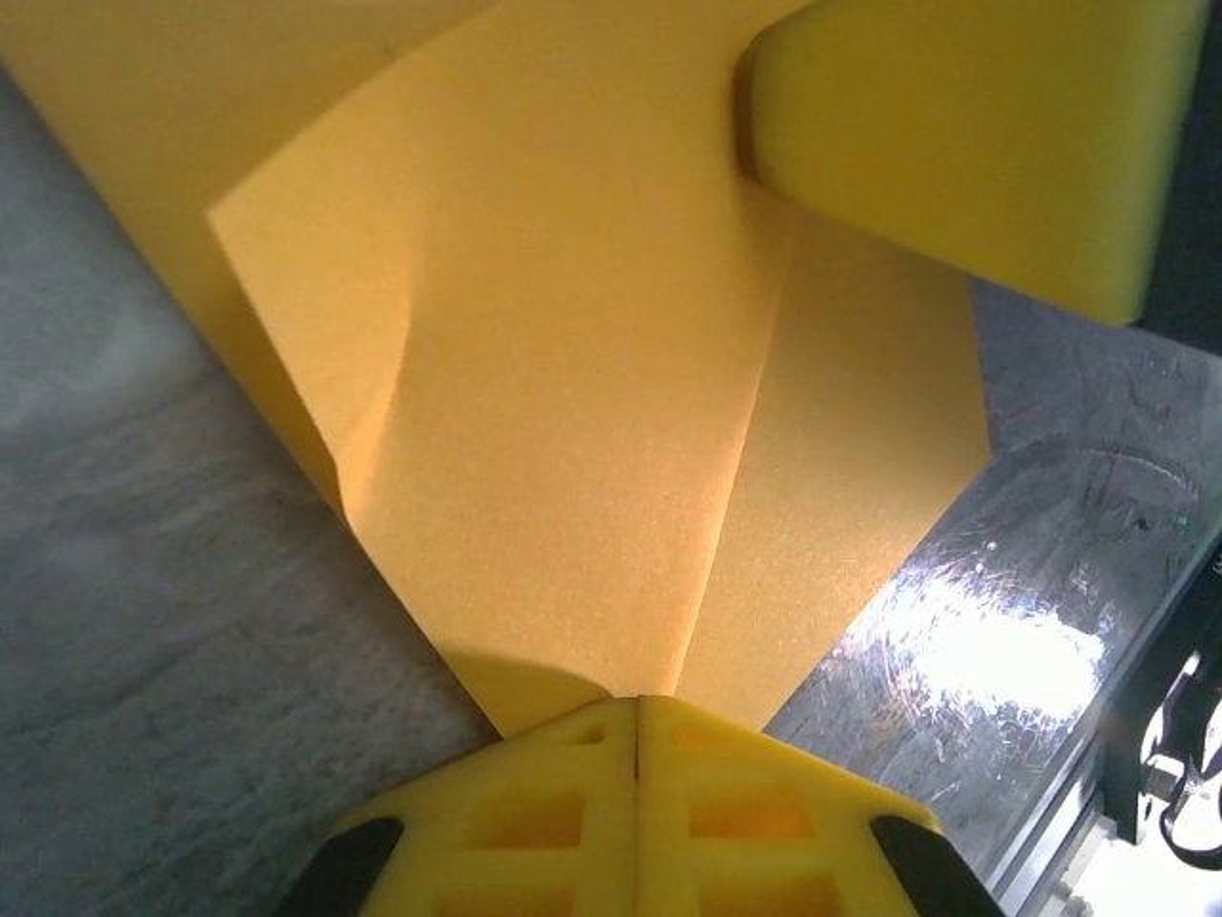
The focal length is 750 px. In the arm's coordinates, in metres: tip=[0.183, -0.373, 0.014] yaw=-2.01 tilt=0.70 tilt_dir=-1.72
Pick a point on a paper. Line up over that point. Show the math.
Paper: pixel (510, 262)
Where the gripper would land: (625, 737)
Error right in the picture: about -0.016 m
Error up in the picture: about 0.058 m
Picture right, in the arm's axes = (cos(yaw), sin(yaw)) = (cos(-2.01), sin(-2.01)) = (-0.425, -0.905)
Picture up, in the arm's axes = (-sin(yaw), cos(yaw)) = (0.905, -0.425)
Move = error right * picture right + error up * picture up = -0.016 * (-0.425, -0.905) + 0.058 * (0.905, -0.425) = (0.059, -0.010) m
Goal = tip + move = (0.183, -0.373) + (0.059, -0.010) = (0.242, -0.383) m
Length of the move = sqrt(0.059^2 + (-0.010)^2) = 0.060 m
Already lined up (within 0.02 m)? 0.060 >= 0.02, so no
